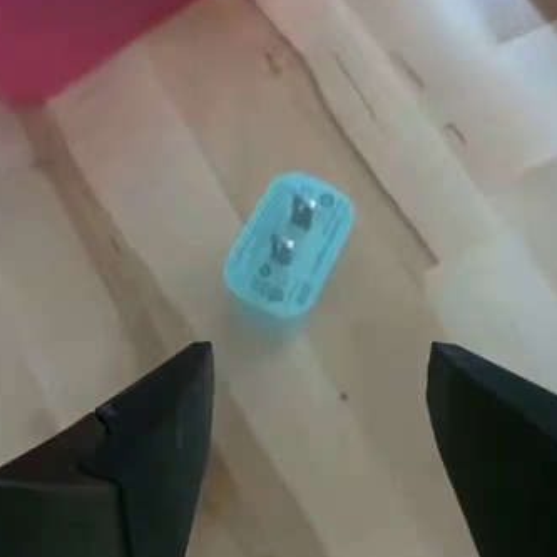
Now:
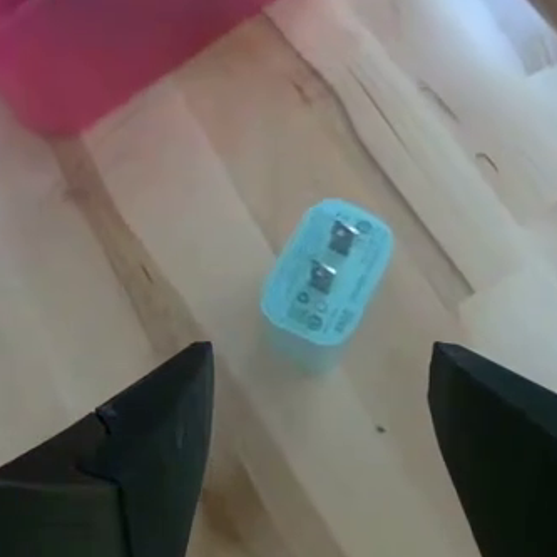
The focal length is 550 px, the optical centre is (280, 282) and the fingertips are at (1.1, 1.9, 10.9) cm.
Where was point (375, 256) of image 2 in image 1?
[336, 229]
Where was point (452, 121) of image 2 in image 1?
[422, 91]
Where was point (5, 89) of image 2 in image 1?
out of view
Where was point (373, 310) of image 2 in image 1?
[334, 282]
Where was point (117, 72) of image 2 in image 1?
[83, 40]
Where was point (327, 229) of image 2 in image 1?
[288, 203]
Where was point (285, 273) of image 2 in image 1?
[247, 246]
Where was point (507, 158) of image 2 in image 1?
[475, 129]
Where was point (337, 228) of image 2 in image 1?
[297, 203]
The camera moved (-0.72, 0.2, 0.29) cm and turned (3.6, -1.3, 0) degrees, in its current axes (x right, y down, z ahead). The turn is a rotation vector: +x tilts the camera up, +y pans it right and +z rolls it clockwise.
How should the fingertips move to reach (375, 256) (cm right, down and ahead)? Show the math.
Match in image 1: (336, 229)
Lens distortion: small
Corrected for the turn = (336, 229) rotated by (-3.6, 1.3, 0) degrees = (348, 264)
Shift in x = 348 − 375 = -27 px
Pixels from centre = 348 − 280 = 68 px
Depth = (focal length × move right − pixels from centre × move ahead) / shift = (550 × (-0.72) − 68 × 0.29) / (-27) = (-396 − 19.72) / (-27) = -415.72 / (-27) = 15.4 cm
Right of the camera = (x − centre x) × depth / focal length = (375 − 280) × 15.4 / 550 = 2.7 cm
Down from the camera = (y − centre y) × depth / focal length = (256 − 282) × 15.4 / 550 = -0.7 cm
From the fingertips = (right, down, depth) − fingertips = (2.7, -0.7, 15.4) − (1.1, 1.9, 10.9) = (1.6, -2.6, 4.5) cm
Would the fingertips close on that exact spot? no
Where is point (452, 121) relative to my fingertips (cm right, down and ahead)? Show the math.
Match in image 1: (422, 91)
Lens distortion: small
Corrected for the turn = (422, 91) rotated by (-3.6, 1.3, 0) degrees = (432, 128)
Shift in x = 432 − 452 = -20 px
Pixels from centre = 432 − 280 = 152 px
Depth = (focal length × move right − pixels from centre × move ahead) / shift = (550 × (-0.72) − 152 × 0.29) / (-20) = (-396 − 44.08) / (-20) = -440.08 / (-20) = 22.0 cm
Right of the camera = (x − centre x) × depth / focal length = (452 − 280) × 22.0 / 550 = 6.9 cm
Down from the camera = (y − centre y) × depth / focal length = (121 − 282) × 22.0 / 550 = -6.4 cm
From the fingertips = (right, down, depth) − fingertips = (6.9, -6.4, 22.0) − (1.1, 1.9, 10.9) = (5.8, -8.3, 11.1) cm
Would the fingertips close on that exact spot? no
